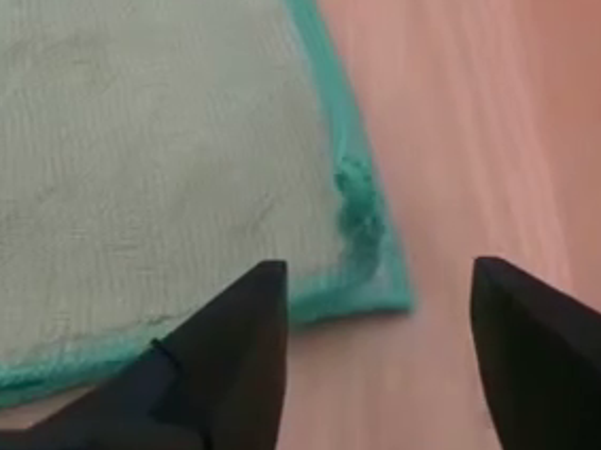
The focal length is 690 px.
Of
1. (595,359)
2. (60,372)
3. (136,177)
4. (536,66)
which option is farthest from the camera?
(536,66)

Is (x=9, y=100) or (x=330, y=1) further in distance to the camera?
(x=330, y=1)

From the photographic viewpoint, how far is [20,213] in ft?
0.509

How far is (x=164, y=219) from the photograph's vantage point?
156 mm

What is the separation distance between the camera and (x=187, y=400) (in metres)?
0.064

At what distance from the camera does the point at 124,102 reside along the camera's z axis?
0.170 meters

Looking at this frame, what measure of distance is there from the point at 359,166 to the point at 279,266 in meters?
0.067

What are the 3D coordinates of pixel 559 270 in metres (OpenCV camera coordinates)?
(0.059, 0.010, 0.155)

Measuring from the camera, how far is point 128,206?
15.7 centimetres

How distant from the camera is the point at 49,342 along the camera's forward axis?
0.142 meters

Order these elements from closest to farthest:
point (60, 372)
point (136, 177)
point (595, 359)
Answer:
point (595, 359)
point (60, 372)
point (136, 177)

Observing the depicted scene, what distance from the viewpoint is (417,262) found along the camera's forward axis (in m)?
0.155

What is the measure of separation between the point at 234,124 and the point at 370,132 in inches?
1.33

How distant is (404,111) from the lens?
174mm

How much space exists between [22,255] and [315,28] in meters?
0.095

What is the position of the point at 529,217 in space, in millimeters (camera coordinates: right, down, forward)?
(54, -2, 161)

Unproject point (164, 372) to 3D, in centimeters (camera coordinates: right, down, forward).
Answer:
(-1.3, 1.4, 7.0)

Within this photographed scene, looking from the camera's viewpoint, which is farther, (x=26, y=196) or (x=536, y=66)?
(x=536, y=66)

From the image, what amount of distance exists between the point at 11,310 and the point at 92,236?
0.88 inches

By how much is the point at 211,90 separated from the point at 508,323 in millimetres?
109

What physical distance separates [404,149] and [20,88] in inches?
3.83

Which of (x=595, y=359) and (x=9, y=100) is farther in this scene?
(x=9, y=100)

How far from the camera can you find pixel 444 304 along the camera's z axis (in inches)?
5.93
